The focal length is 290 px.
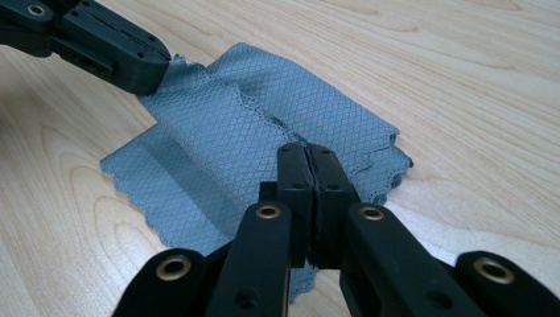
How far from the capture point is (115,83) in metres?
0.132

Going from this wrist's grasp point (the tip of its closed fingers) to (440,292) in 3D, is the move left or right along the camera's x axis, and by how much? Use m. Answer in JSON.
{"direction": "right", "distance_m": 0.018}

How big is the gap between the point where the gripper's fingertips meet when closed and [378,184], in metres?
0.037

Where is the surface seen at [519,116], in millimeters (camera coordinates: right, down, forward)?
(135, -23, 159)

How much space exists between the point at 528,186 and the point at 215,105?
6.07 inches

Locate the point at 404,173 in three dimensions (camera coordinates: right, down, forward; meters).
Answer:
(0.064, 0.008, 0.147)

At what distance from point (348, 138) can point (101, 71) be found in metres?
0.112

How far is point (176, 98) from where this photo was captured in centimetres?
13.0

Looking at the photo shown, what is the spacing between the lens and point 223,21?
0.227m

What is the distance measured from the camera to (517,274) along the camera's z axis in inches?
2.12

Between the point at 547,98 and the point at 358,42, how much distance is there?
115 millimetres

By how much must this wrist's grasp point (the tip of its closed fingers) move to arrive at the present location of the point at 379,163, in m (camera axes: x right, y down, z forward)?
(0.035, -0.004, 0.014)

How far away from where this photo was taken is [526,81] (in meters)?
0.172

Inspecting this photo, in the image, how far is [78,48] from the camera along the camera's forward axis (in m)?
0.116

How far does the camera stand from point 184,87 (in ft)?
0.432

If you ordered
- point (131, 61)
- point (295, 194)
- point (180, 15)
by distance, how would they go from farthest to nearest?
point (180, 15) → point (131, 61) → point (295, 194)

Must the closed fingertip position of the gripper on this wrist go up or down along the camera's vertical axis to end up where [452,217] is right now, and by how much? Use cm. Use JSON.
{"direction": "down", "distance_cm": 2.1}

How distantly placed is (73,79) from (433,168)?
24.5cm

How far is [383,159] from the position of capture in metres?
0.127

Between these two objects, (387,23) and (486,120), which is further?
(387,23)

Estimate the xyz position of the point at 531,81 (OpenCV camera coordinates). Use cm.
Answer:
(15.2, -4.6, 17.2)

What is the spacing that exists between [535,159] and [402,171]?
7.2cm

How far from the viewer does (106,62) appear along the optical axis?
4.74 inches

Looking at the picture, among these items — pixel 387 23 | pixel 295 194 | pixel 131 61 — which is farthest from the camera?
pixel 387 23

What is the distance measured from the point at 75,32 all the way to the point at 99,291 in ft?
0.371

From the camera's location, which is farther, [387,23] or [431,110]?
[387,23]

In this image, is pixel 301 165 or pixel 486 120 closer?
pixel 301 165
